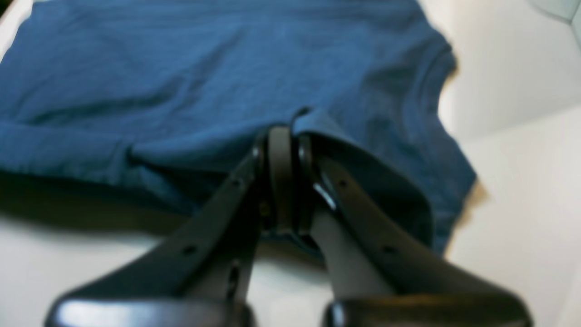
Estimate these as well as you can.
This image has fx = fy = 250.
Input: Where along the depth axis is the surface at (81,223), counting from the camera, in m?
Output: about 0.227 m
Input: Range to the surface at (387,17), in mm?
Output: about 297 mm
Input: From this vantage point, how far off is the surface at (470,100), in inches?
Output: about 9.4 in
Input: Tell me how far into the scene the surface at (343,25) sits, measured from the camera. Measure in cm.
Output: about 30.1 cm
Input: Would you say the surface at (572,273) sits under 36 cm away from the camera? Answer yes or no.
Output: yes
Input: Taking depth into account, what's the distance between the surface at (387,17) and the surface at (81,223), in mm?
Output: about 391 mm
